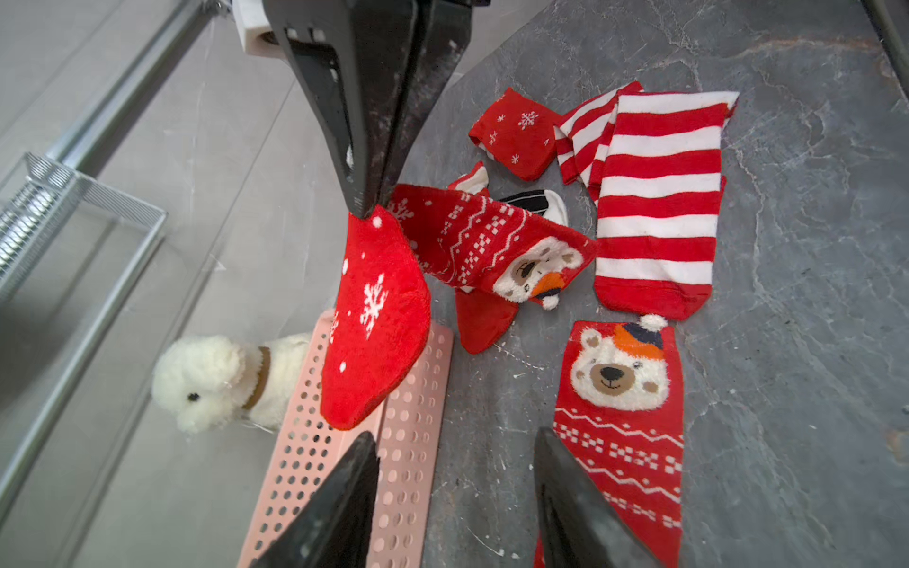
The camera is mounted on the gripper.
If the camera image is displayed rotated a half-turn, which side, right or left, would the matching bear sock near (619, 418) be on relative to the hanging bear sock near (379, 334)?
[A] left [B] right
Answer: [A] left
If this photo were mirrored horizontally, would the matching bear sock near (619, 418) appear to the right or left of the hanging bear sock near (379, 334)?
[A] left [B] right
Answer: [A] left
If a depth cutoff kept only the closer of the matching bear sock near (619, 418) and the hanging bear sock near (379, 334), would the matching bear sock near (619, 418) be kept?
[A] no [B] yes
Answer: [A] no
